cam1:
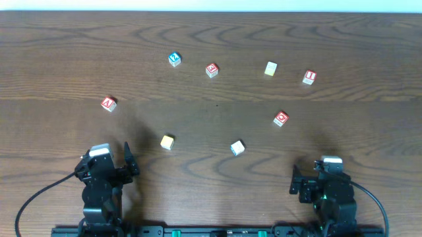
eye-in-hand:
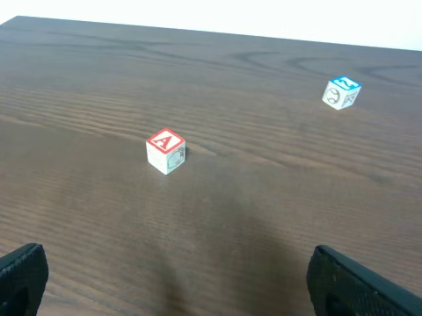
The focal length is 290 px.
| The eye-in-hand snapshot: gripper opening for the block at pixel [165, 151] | 4.6 centimetres |
